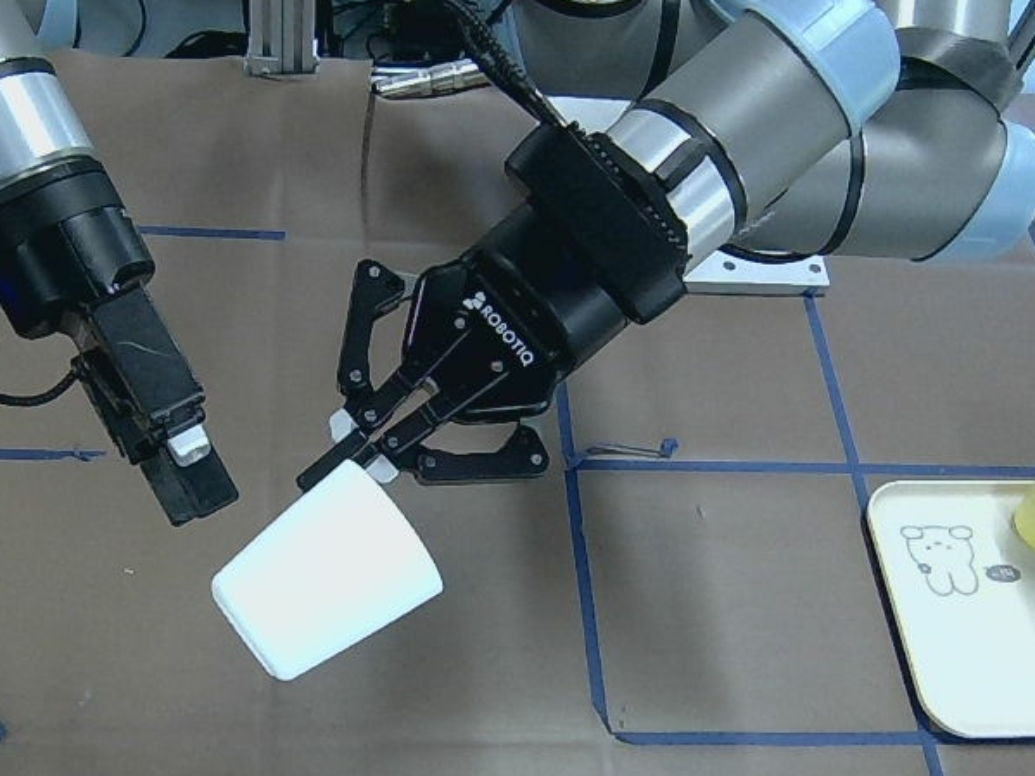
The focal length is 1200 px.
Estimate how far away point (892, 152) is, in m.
0.632
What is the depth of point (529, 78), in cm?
96.8
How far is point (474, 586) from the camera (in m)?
0.921
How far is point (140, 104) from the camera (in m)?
1.166
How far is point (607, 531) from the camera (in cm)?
95.5
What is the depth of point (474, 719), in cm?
86.5
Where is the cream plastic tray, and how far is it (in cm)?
(997, 636), 92.0 cm
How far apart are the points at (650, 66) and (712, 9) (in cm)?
6.0
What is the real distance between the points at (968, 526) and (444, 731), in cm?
46.5
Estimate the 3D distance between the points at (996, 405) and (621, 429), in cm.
33.3
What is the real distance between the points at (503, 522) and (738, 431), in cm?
22.5
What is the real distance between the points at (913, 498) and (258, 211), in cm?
61.8
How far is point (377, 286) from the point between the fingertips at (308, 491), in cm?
9.8
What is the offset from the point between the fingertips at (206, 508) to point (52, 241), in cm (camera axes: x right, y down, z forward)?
-6.2, -11.8, -5.2
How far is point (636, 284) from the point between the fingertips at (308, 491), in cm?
17.1
